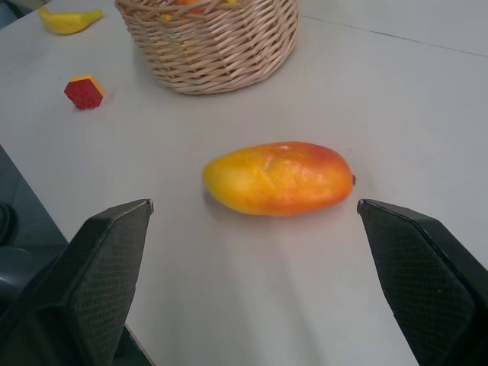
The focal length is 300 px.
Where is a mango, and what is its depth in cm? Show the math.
Position in the image: (278, 178)
Opposite edges: (206, 189), (351, 170)
Apparent size = √((351 − 206)² + (189 − 170)²) = 146 px
Actual size ≈ 10.5 cm
Depth = focal length × actual size ÷ apparent size = 300 × 10.5 ÷ 146 = 21.6 cm
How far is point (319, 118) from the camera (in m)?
0.292
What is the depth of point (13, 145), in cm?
39.9
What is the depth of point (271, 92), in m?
0.330
